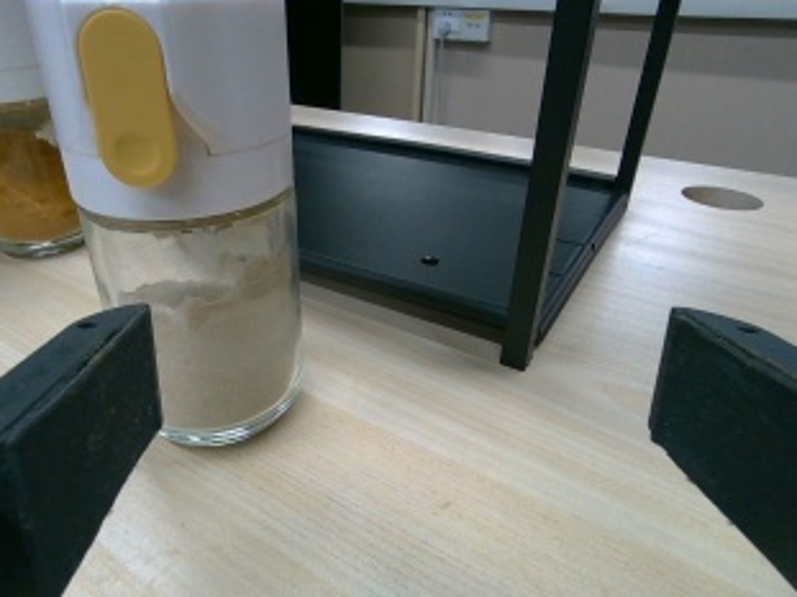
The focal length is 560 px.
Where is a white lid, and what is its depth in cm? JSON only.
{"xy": [216, 103], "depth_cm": 14.8}
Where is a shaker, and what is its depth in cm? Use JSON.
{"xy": [165, 57], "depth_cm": 13.8}
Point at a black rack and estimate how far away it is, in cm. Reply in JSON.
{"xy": [462, 231], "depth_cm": 35.0}
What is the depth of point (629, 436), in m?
0.22
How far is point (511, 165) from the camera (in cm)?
45.7
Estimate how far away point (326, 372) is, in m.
0.25
